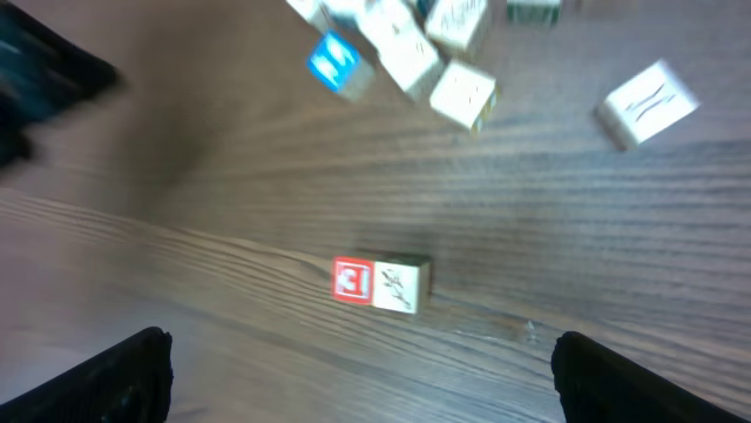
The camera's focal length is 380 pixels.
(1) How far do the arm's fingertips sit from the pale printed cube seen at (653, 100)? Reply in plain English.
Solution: The distance separating the pale printed cube seen at (653, 100) from the fingertips is 19.2 cm.
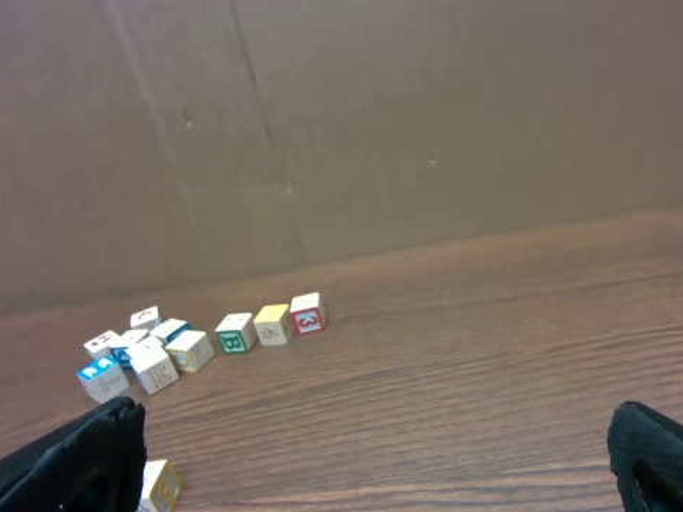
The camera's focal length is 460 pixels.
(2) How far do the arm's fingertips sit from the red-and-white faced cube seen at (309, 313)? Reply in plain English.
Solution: The distance separating the red-and-white faced cube seen at (309, 313) from the fingertips is 39.5 cm.
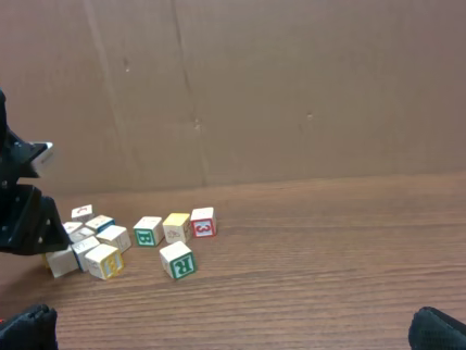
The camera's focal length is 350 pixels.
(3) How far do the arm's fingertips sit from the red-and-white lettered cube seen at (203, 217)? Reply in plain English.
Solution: The distance separating the red-and-white lettered cube seen at (203, 217) from the fingertips is 39.1 cm.
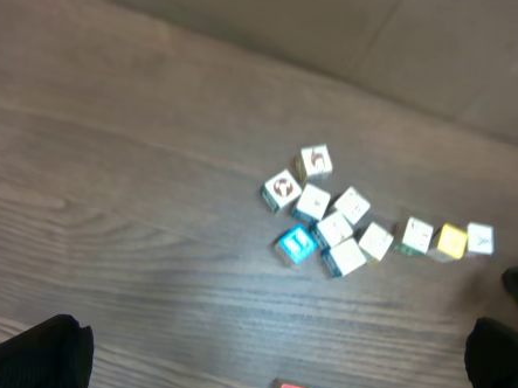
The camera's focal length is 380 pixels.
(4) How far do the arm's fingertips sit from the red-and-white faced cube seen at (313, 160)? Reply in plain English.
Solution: The distance separating the red-and-white faced cube seen at (313, 160) from the fingertips is 33.6 cm.
